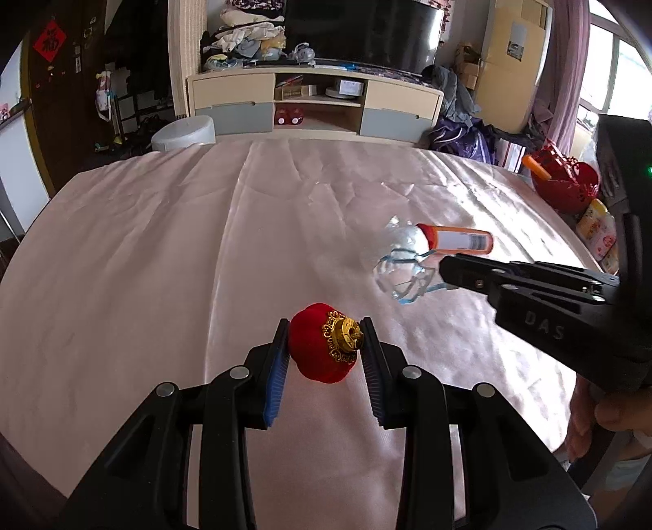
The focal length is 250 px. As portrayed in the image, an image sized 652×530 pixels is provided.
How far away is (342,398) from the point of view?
14.0cm

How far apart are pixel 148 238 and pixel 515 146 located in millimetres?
1885

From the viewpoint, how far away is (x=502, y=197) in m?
0.361

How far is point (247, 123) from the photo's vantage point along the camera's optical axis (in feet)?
3.927

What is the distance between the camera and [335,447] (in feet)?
0.387

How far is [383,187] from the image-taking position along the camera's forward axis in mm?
314

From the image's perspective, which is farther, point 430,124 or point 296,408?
point 430,124

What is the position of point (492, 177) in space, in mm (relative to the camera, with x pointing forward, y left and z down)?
(416, -343, -176)

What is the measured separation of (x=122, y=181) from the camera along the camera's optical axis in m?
0.287

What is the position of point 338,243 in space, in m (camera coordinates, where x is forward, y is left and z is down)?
(0.232, -0.011, -0.018)

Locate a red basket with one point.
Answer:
(564, 186)

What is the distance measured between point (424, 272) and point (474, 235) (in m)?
0.102

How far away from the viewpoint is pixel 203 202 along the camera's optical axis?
256 millimetres

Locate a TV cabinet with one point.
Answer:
[314, 106]

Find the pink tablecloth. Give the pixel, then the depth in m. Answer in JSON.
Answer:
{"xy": [163, 253], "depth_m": 0.201}

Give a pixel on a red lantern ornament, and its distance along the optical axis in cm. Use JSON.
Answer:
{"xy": [322, 349], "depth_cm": 9.5}

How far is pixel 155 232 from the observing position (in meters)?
0.218

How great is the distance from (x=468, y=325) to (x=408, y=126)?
4.791 feet

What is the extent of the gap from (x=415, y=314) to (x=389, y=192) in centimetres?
18.0

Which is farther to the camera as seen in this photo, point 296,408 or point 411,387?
point 296,408

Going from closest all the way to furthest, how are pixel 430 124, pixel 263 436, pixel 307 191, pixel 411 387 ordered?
pixel 411 387, pixel 263 436, pixel 307 191, pixel 430 124
